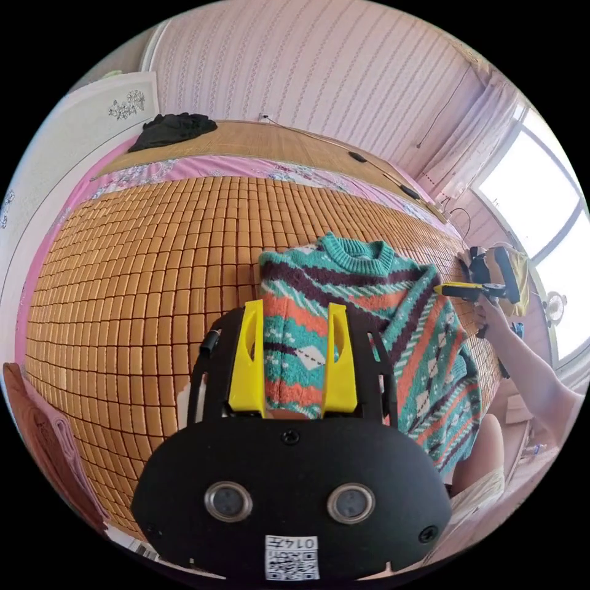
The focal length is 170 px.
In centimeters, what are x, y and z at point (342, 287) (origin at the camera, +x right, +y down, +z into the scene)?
(8.3, -2.6, 32.2)

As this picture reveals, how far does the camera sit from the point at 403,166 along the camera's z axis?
1.428m

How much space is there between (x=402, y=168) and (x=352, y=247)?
6.858ft

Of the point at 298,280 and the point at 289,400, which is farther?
the point at 298,280

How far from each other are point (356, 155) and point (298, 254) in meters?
1.196

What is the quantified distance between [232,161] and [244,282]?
54.2cm

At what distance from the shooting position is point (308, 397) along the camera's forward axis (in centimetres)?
20.0

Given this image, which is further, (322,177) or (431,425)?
(322,177)

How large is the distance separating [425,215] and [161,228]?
4.218ft

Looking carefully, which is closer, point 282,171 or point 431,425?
point 431,425

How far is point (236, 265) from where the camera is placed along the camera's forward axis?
0.301 metres

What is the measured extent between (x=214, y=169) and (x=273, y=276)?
51.5 cm

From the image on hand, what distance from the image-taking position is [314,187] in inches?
20.70

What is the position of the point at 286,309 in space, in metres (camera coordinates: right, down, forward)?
(-0.015, 0.011, 0.236)

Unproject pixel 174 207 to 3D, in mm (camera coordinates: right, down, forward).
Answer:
(-302, -229, 323)

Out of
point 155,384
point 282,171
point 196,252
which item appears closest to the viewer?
point 155,384

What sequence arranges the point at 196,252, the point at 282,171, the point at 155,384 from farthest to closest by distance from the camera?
the point at 282,171
the point at 196,252
the point at 155,384

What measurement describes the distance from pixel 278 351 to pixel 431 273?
1.487ft

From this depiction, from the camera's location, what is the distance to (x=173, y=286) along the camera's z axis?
0.247 m

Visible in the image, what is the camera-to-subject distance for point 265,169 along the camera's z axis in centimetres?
51.0

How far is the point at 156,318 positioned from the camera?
0.716 feet

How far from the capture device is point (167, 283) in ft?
0.806

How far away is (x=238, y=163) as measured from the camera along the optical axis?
0.494 m
